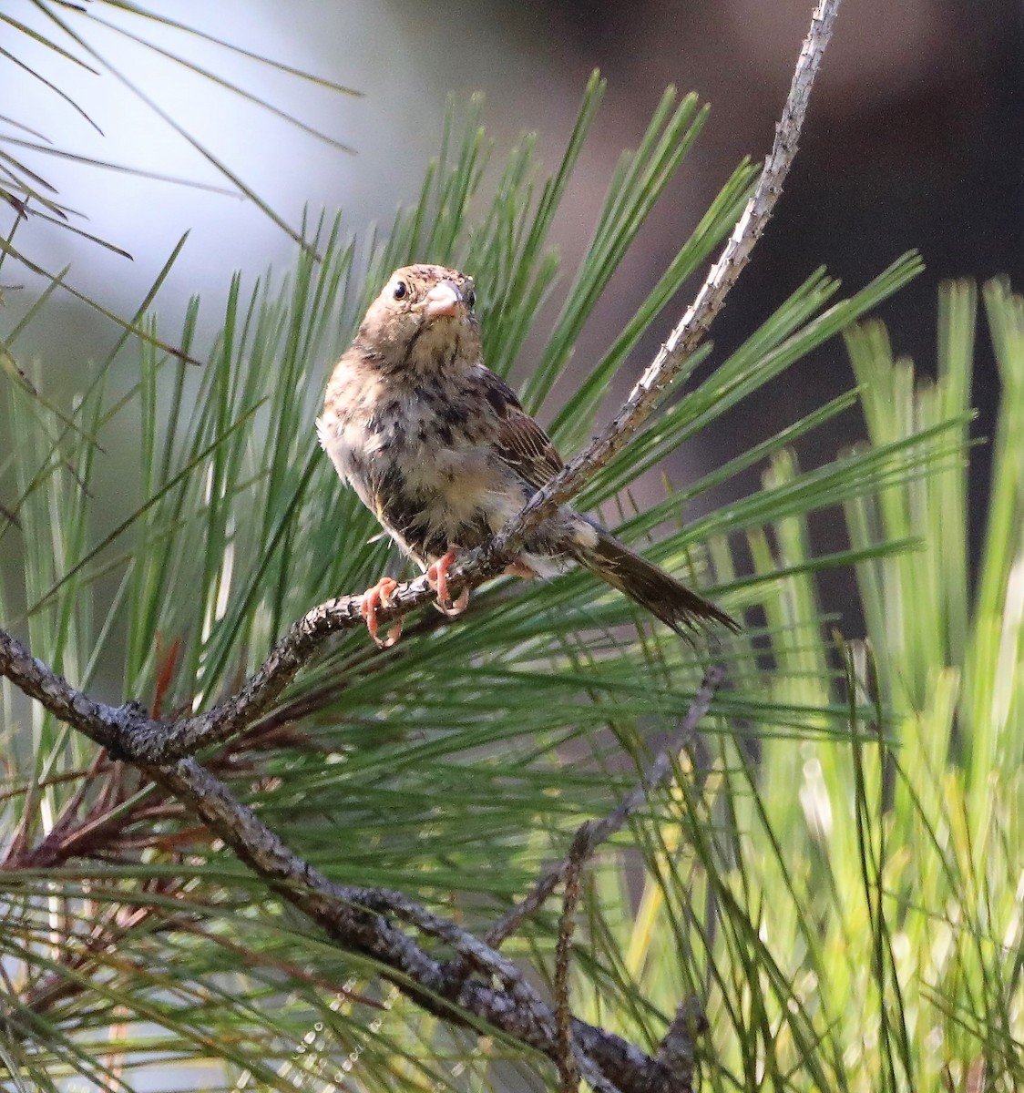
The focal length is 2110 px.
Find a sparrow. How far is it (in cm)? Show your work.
Position in the image: (461, 454)
Endpoints: (356, 333), (684, 635)
Span in the image = sqrt((684 - 356)**2 + (635 - 333)**2) = 446 px
Actual span ~ 12.9 cm
Distance from the camera = focal length * actual span / span in the image = 2110 * 12.9 / 446 = 61.0 cm
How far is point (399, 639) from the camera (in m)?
0.520
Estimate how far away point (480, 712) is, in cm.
51.9
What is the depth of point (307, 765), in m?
0.517
